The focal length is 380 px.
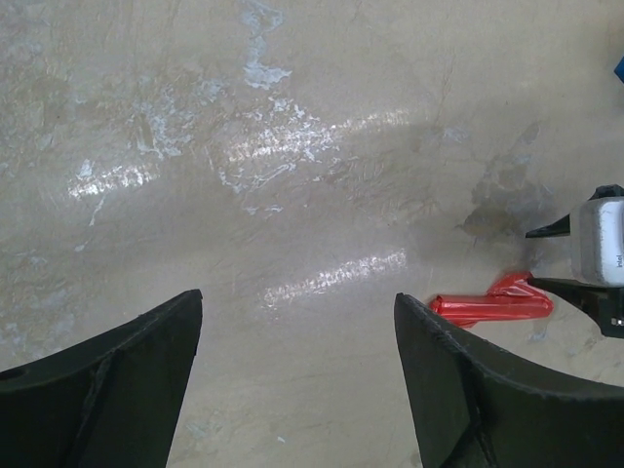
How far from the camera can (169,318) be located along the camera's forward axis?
0.369ft

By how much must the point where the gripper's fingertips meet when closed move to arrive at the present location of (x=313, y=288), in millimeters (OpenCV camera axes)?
(4, 15, 148)

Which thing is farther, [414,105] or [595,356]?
[595,356]

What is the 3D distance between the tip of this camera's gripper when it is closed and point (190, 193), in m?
0.151

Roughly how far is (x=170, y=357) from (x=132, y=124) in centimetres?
19.1

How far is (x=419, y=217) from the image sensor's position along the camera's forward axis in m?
0.313

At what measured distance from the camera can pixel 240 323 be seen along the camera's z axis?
0.284 m

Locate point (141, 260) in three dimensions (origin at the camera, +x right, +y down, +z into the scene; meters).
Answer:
(-0.121, 0.016, 0.260)

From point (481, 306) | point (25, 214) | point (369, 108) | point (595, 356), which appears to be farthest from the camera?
point (595, 356)

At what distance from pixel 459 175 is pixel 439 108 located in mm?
57

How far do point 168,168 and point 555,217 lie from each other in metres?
0.337

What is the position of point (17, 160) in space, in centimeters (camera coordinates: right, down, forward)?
(-18.8, -4.8, 23.4)

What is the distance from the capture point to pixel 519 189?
0.336m

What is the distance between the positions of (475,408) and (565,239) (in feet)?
1.142

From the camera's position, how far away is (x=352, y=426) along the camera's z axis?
0.321 m

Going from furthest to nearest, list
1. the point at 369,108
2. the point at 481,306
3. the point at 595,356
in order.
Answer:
the point at 595,356
the point at 481,306
the point at 369,108

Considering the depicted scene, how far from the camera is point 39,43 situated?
0.753 feet

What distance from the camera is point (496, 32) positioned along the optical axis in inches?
12.23

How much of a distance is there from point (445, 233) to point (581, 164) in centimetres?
15.6

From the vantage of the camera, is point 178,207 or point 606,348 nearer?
point 178,207

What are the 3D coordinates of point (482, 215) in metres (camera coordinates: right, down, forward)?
(0.142, -0.018, 0.329)

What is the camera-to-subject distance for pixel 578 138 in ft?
1.136

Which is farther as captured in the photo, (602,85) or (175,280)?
(602,85)

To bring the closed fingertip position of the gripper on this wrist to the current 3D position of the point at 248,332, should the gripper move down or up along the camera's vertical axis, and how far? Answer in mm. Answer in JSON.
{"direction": "down", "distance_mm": 48}

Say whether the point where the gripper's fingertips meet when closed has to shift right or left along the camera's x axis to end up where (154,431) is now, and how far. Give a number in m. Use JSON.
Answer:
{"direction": "left", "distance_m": 0.037}

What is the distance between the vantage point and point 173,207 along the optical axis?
0.262m
